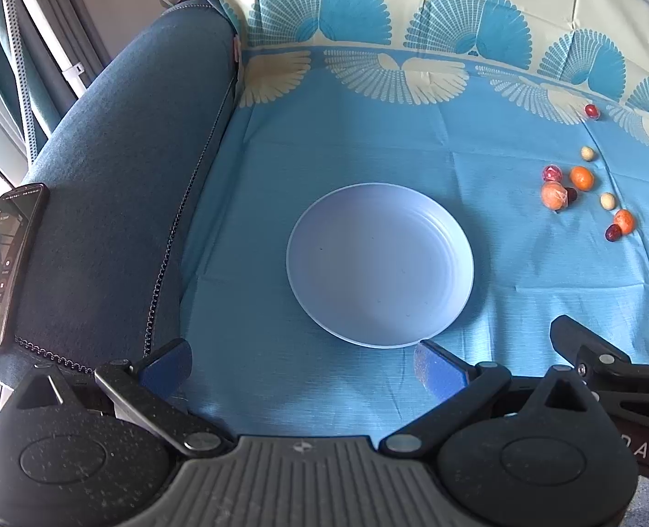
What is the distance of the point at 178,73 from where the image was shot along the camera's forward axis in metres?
0.376

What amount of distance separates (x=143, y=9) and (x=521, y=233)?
95.9 cm

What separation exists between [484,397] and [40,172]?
39.0 centimetres

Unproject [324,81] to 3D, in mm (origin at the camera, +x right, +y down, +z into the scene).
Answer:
(4, -312, 529)

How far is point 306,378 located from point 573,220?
0.400 meters

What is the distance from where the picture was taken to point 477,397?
0.254 feet

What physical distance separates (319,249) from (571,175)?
397 mm

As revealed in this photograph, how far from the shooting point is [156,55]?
14.44 inches

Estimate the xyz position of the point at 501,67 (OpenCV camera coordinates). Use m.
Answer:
(0.355, -0.383, 0.528)

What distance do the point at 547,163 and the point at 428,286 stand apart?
0.992 ft

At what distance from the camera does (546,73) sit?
1.700ft

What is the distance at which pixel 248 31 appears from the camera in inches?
19.43

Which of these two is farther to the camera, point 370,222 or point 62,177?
point 370,222

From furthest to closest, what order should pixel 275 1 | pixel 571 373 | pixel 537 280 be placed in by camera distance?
pixel 275 1
pixel 537 280
pixel 571 373

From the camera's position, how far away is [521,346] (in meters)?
0.306

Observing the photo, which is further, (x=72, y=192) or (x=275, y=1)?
(x=275, y=1)

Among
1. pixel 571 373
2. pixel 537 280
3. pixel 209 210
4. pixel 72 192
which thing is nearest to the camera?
pixel 571 373

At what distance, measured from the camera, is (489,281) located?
0.342 m

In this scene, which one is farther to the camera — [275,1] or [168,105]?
[275,1]

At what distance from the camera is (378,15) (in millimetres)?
483

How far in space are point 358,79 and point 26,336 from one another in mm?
584

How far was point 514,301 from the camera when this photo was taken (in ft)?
1.083

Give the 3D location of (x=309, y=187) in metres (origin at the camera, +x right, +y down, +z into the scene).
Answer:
(-0.018, -0.094, 0.415)
